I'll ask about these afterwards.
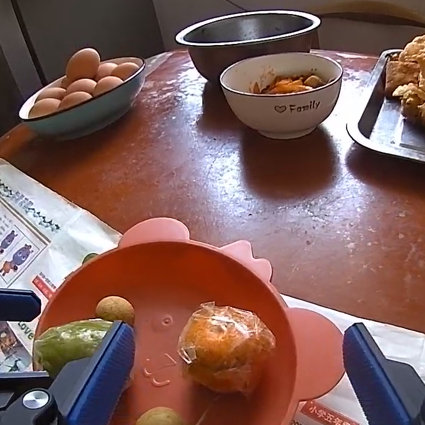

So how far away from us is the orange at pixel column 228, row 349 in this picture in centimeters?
15.3 cm

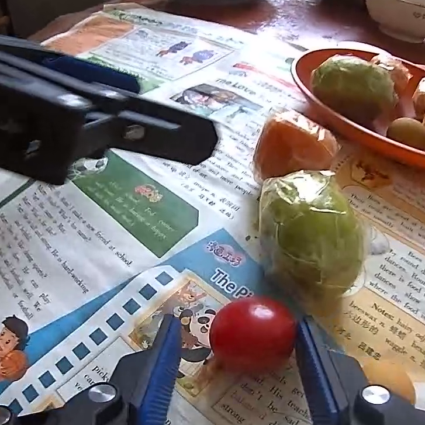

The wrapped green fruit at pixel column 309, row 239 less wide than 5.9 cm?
Yes

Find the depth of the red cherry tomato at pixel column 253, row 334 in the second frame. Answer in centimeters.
11.5 cm

